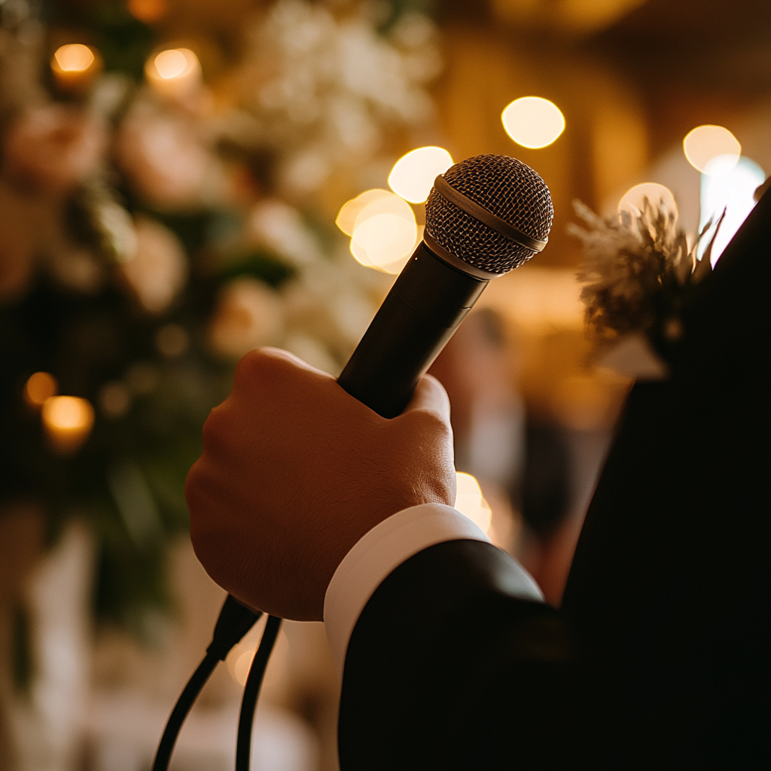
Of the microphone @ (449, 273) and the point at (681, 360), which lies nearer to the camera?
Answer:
the point at (681, 360)
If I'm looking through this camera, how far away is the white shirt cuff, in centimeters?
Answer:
37.1 cm
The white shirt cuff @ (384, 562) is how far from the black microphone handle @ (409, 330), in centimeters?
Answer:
10.0 cm
